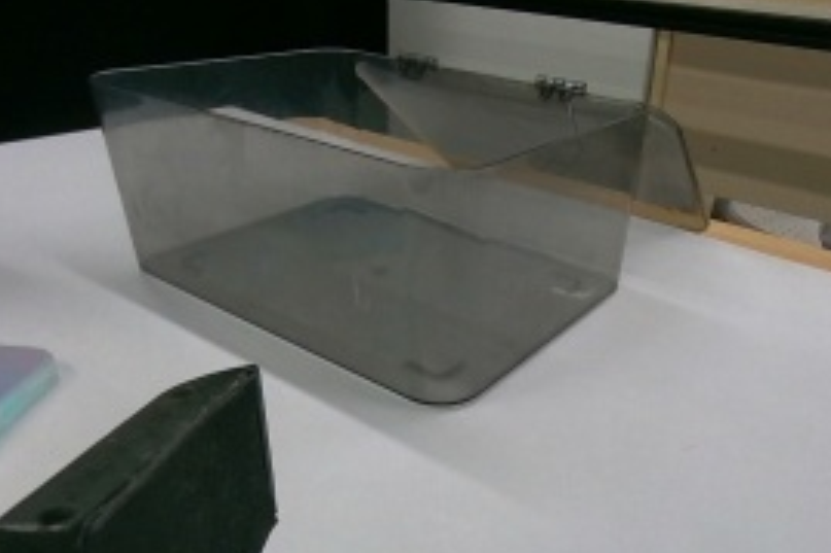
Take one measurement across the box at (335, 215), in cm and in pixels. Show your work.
Physical size ≈ 25.3 cm
Endpoints: (118, 181), (618, 261)
Size in pixels = √((618 - 118)² + (261 - 181)²) = 506 px
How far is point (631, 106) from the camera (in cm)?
34.7
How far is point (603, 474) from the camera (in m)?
0.245
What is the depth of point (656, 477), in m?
0.246
